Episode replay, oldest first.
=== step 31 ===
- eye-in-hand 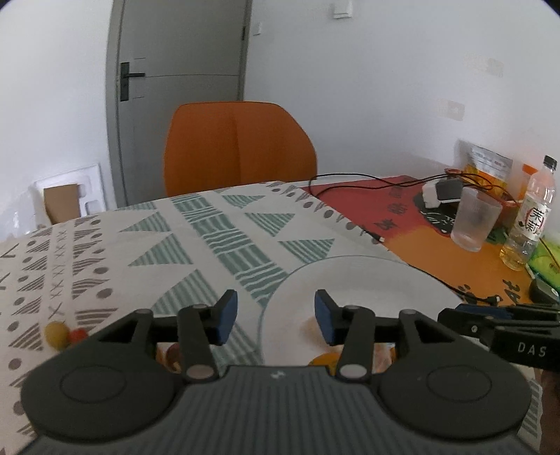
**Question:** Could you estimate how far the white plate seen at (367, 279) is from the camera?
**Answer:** 259 mm.

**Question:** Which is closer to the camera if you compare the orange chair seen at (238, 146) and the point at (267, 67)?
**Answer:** The orange chair seen at (238, 146).

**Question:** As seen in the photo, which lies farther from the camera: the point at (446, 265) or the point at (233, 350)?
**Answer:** The point at (446, 265).

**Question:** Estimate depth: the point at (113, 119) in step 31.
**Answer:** 1175 mm.

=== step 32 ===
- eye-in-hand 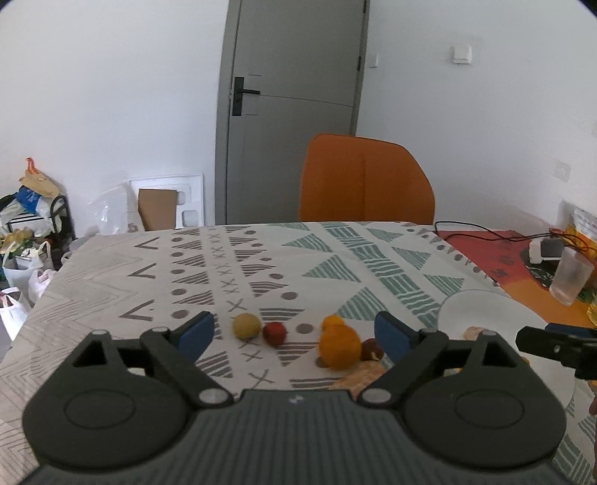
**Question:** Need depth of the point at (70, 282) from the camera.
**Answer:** 291 mm.

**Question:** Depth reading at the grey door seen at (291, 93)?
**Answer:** 1477 mm.

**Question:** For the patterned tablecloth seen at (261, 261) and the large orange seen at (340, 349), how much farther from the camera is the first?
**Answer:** 160 mm.

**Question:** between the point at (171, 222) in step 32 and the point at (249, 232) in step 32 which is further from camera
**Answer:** The point at (171, 222) in step 32.

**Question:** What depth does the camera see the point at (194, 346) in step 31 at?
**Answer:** 71 mm.

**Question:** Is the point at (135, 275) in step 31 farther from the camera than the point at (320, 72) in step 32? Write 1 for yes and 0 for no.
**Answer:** 0

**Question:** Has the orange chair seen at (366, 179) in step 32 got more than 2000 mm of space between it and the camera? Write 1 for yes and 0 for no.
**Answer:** 0

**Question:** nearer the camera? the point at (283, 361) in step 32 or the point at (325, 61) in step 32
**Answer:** The point at (283, 361) in step 32.

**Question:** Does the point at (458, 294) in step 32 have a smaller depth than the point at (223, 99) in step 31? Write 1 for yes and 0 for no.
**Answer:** 1

